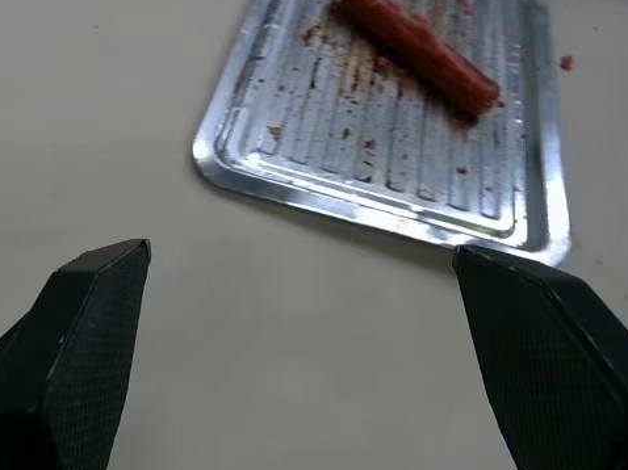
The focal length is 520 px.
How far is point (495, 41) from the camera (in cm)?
25.3
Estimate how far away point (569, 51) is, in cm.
25.1
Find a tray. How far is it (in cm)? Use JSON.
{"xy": [317, 126], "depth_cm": 20.3}
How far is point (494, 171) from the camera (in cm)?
21.1
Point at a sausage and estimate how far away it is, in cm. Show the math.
Pixel: (405, 33)
Edges: (397, 58), (428, 24)
Span in the image = sqrt((428 - 397)^2 + (58 - 24)^2) = 46 px
True span ≈ 1.9 cm
Distance = focal length * true span / span in the image = 520 * 1.9 / 46 = 21.5 cm
